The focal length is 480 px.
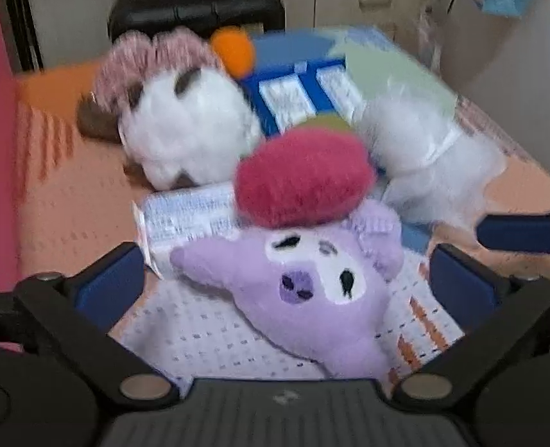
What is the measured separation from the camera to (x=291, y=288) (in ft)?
0.672

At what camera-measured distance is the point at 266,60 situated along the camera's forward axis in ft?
1.354

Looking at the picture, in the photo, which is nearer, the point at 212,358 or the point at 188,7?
the point at 212,358

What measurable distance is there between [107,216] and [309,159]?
138mm

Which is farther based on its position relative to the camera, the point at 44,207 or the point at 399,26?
the point at 399,26

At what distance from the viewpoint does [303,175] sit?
0.203m

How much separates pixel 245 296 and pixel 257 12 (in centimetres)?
78.4

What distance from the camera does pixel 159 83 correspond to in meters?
0.255

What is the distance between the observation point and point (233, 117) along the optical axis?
25.8cm

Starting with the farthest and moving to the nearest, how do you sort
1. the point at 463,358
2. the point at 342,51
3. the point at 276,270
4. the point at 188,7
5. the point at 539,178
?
1. the point at 188,7
2. the point at 342,51
3. the point at 539,178
4. the point at 276,270
5. the point at 463,358

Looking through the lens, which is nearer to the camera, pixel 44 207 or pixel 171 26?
pixel 44 207

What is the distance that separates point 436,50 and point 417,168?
40.99 inches

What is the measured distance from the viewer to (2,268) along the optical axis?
0.207m

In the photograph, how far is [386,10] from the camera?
1194mm

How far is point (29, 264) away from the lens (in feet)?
0.809

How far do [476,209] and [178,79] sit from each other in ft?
0.589

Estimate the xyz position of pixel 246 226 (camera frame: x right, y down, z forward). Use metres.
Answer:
(-0.014, 0.002, 0.243)

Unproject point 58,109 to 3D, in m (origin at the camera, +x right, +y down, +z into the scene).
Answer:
(-0.176, -0.086, 0.352)

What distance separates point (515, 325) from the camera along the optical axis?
0.253 feet

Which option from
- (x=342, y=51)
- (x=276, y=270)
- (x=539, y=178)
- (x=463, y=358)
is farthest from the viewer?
(x=342, y=51)

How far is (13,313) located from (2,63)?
30.3cm

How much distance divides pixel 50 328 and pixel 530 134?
3.474 feet

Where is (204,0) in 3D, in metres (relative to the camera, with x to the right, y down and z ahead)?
(-0.138, -0.423, 0.840)
